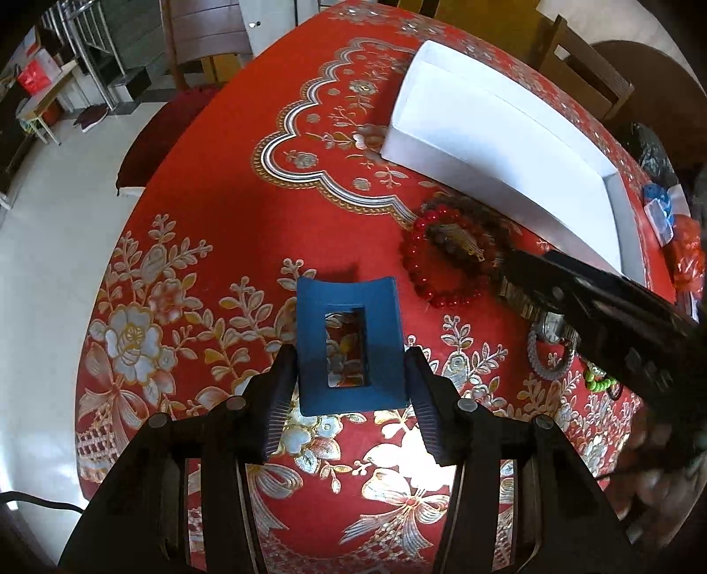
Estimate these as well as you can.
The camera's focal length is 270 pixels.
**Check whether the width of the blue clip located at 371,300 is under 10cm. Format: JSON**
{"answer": true}

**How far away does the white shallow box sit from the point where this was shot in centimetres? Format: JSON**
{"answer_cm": 20.8}

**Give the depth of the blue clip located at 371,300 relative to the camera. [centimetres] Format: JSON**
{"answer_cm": 12.6}

